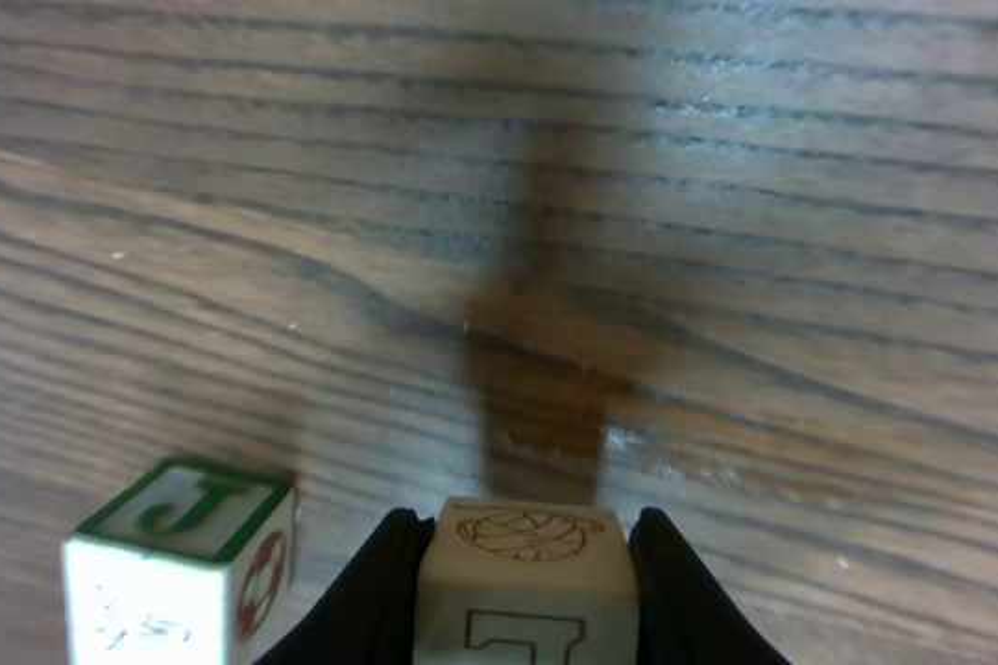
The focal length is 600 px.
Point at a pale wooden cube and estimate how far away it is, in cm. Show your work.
Pixel: (527, 575)
Edges: (418, 581), (634, 581)
Apparent span = 634 - 418 = 216 px
Actual span: about 2.8 cm
Distance = focal length * actual span / apparent span = 600 * 2.8 / 216 = 7.8 cm
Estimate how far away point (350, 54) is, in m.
0.10
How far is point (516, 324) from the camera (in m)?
0.12
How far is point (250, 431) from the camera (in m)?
0.13
